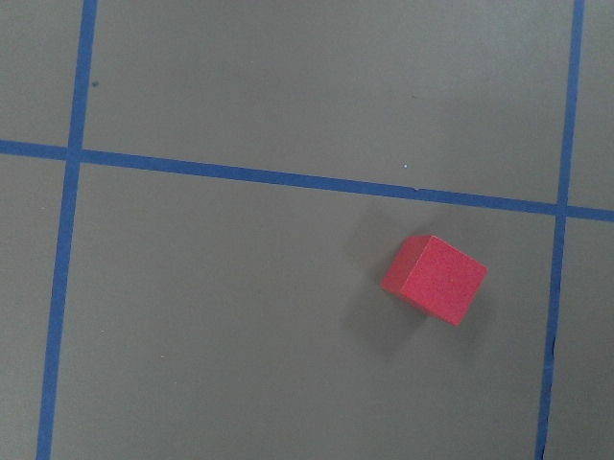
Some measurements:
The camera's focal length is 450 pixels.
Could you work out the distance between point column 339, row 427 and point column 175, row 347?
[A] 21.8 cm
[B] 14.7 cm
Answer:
B
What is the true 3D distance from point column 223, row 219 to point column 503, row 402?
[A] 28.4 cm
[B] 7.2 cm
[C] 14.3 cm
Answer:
A
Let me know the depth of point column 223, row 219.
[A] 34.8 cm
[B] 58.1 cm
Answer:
A
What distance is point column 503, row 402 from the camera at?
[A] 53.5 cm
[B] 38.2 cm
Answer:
B
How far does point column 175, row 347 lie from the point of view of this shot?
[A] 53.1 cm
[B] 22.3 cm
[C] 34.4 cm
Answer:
C
